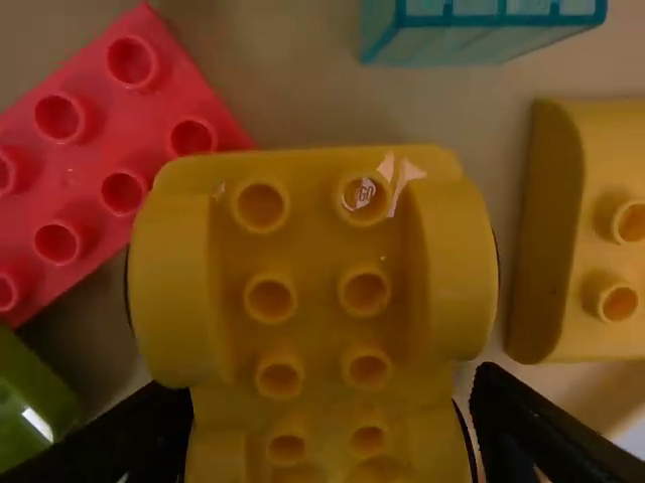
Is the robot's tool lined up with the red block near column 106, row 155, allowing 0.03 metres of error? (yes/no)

no

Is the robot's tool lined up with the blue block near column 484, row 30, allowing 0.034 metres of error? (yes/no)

no

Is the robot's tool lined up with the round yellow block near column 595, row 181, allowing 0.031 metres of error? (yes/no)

no

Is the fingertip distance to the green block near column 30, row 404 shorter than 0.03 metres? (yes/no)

no

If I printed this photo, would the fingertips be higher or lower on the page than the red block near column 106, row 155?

lower

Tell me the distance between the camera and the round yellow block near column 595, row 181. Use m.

roughly 0.075 metres

